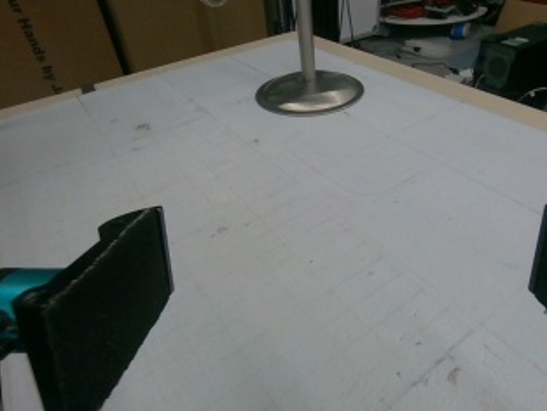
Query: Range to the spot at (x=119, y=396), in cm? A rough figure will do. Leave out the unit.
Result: 22
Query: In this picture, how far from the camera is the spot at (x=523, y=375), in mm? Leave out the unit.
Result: 191
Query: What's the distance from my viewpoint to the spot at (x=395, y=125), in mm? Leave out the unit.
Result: 420
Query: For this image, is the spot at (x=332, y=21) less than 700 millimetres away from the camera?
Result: No
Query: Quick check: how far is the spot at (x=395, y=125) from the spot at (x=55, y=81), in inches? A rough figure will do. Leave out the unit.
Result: 75
